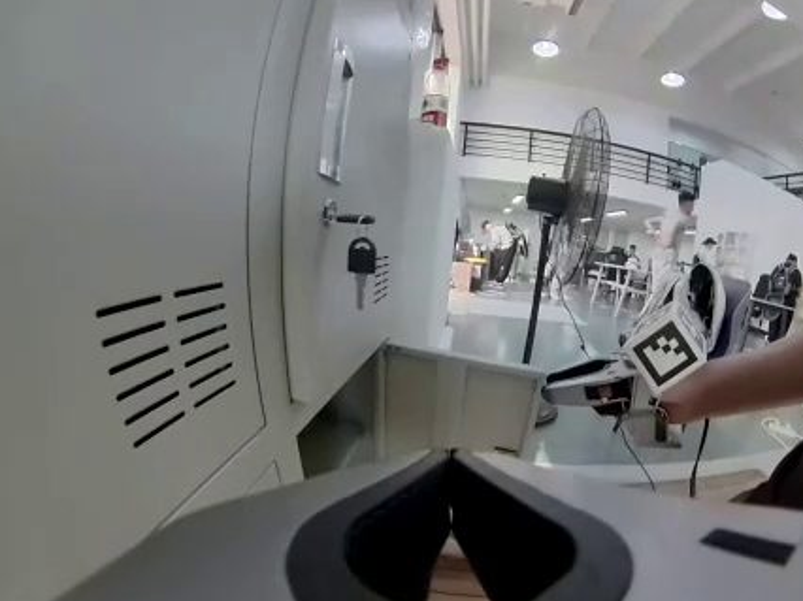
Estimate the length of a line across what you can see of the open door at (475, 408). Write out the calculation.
Real span ~ 26.5 cm
Edge pixels: (372, 400), (532, 413)
Span in the image = sqrt((532 - 372)**2 + (413 - 400)**2) = 161 px
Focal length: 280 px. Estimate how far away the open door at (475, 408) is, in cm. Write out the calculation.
Distance = focal length * real span / span in the image = 280 * 26.5 / 161 = 46.1 cm
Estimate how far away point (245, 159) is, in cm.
12.6
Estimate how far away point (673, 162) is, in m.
4.759
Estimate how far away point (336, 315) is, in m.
0.243
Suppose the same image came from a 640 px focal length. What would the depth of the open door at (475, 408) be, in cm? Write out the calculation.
Distance = focal length * real span / span in the image = 640 * 26.5 / 161 = 105.3 cm
